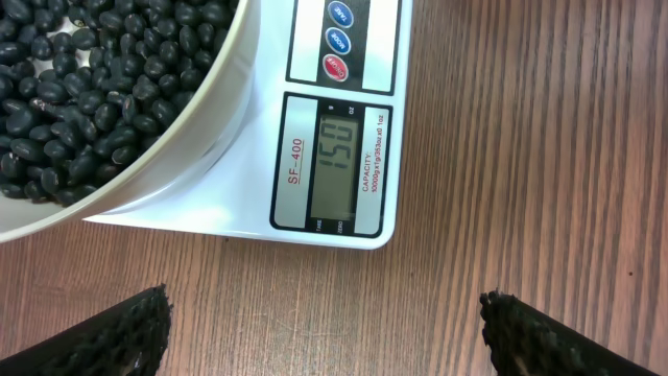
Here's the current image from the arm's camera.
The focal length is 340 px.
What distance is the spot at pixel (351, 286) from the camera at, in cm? I'd estimate 18.2 centimetres.
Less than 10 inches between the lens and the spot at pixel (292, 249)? Yes
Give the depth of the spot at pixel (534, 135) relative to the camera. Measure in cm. Roughly 18.7 centimetres from the viewpoint.
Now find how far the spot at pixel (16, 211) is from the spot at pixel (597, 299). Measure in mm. 270 millimetres
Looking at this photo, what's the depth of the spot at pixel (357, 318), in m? Somewhere near 0.181 metres.
